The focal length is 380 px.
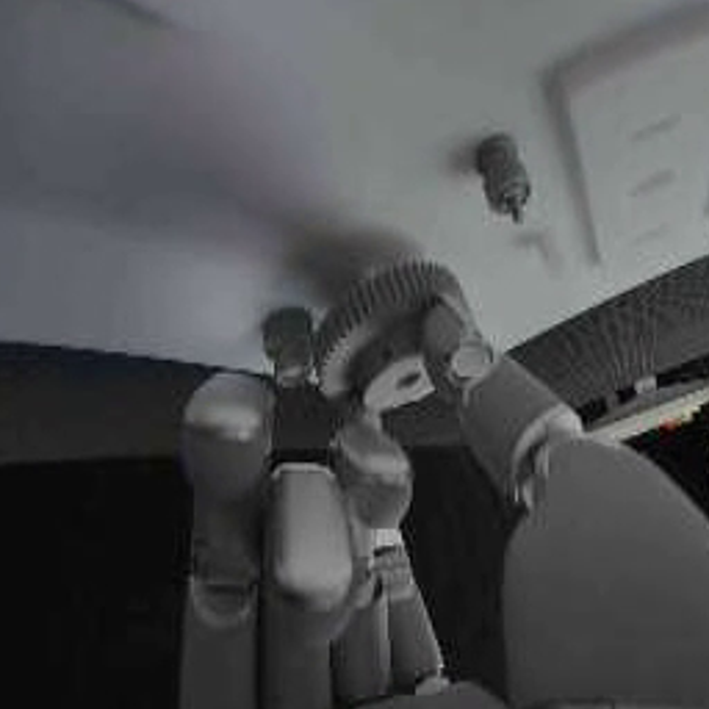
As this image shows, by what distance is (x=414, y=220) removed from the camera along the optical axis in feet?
0.42

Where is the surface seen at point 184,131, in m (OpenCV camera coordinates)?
(-0.042, -0.044, 0.084)

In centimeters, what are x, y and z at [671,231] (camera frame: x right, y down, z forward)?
(15.0, -6.0, 14.1)

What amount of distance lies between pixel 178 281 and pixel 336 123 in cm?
6.8

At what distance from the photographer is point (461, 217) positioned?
0.13 metres

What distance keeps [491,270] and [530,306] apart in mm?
56

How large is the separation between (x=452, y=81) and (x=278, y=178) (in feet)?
0.16

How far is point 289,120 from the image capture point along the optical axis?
0.294 feet

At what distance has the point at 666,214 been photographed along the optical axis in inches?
5.06

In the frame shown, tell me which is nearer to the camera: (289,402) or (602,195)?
(602,195)

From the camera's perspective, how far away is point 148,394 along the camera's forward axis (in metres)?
0.19

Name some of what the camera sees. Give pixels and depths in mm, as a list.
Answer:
- gear (386,325): 126 mm

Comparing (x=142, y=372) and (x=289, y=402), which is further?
(x=289, y=402)

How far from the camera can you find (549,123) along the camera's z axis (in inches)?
3.81

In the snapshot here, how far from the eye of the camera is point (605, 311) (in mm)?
238

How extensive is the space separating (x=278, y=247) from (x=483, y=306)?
0.12 m

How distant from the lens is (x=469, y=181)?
0.12 m

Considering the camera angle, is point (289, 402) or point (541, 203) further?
point (289, 402)
